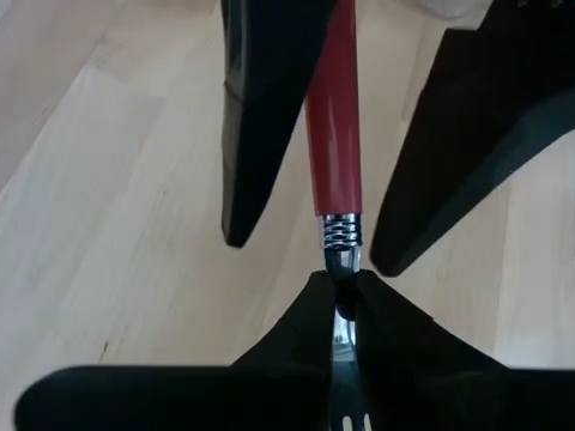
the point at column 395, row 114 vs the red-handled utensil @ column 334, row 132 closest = red-handled utensil @ column 334, row 132
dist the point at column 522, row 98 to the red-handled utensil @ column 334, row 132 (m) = 0.045
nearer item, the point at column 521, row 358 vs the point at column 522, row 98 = point at column 522, row 98
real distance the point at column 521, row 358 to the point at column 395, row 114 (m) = 0.177
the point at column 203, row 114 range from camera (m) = 0.227
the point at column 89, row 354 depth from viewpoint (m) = 0.179
